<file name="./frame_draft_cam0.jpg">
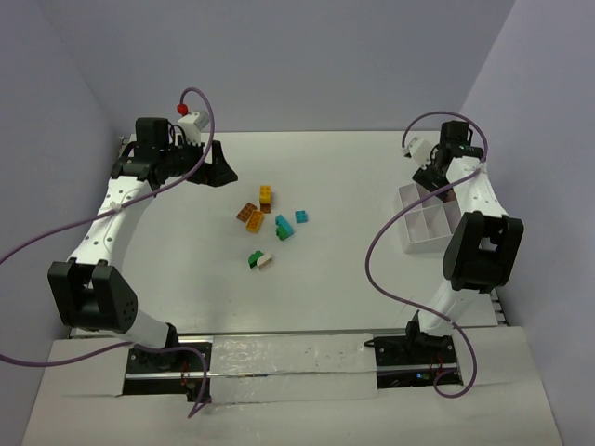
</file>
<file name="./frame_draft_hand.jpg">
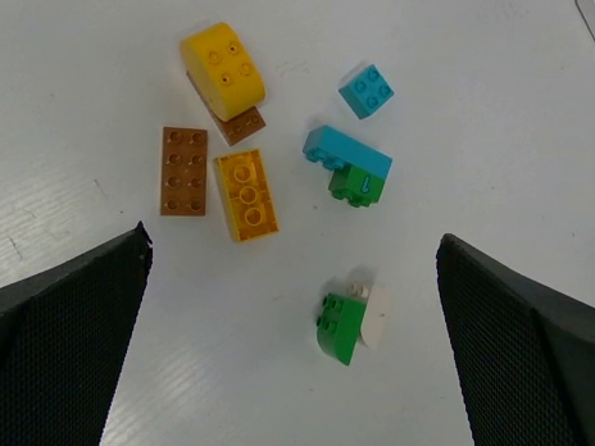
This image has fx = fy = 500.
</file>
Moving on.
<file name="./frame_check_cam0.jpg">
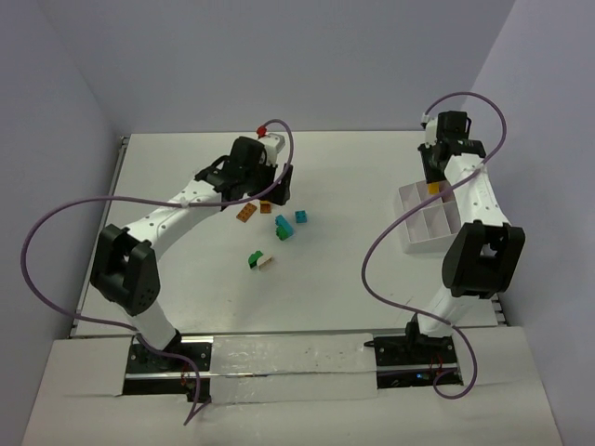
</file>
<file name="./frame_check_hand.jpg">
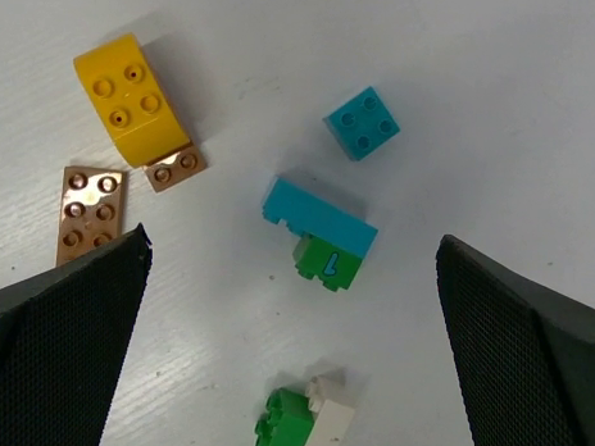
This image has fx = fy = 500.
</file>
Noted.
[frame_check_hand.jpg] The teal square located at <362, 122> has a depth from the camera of 288 millimeters.
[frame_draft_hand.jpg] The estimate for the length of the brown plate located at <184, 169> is 63 millimeters.
